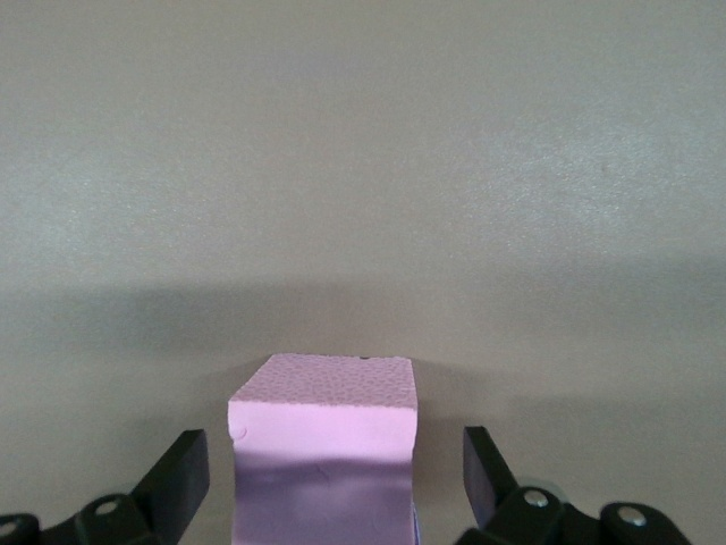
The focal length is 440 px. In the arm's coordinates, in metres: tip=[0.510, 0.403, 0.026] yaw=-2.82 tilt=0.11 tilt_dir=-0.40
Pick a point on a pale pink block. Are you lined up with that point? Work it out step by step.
Pale pink block: pixel (323, 408)
Where the gripper would land: (336, 434)
Gap right in the image ≈ 0.003 m
Gap up in the image ≈ 0.023 m
Image right, in the arm's axes = (cos(yaw), sin(yaw)) = (cos(-2.82), sin(-2.82)) = (-0.949, -0.316)
Image up, in the arm's axes = (-sin(yaw), cos(yaw)) = (0.316, -0.949)
Move = gap right * image right + gap up * image up = 0.003 * (-0.949, -0.316) + 0.023 * (0.316, -0.949) = (0.004, -0.023) m
Goal = tip + move = (0.510, 0.403) + (0.004, -0.023) = (0.514, 0.380) m
Length of the move = sqrt(0.004^2 + (-0.023)^2) = 0.023 m
Lined up (within 0.02 m)? 0.023 >= 0.02, so no
